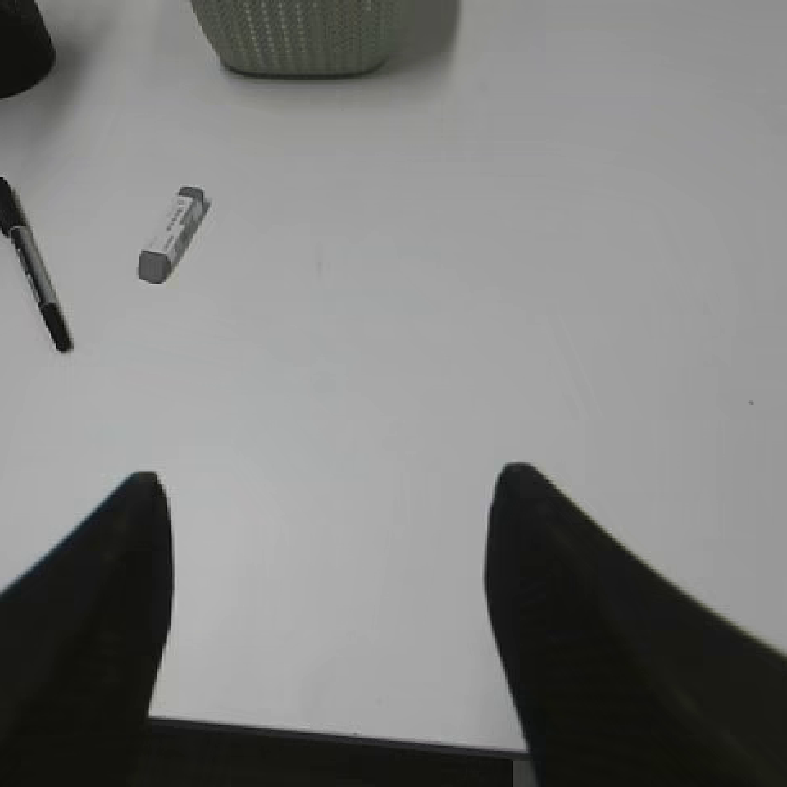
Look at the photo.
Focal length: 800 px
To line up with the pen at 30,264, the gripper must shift left.
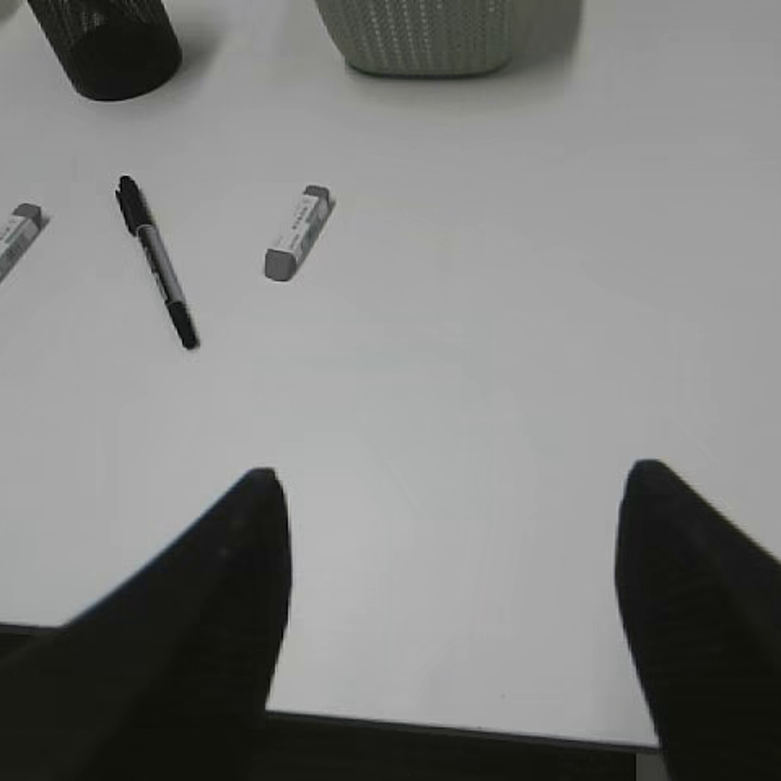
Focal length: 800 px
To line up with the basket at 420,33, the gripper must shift left.
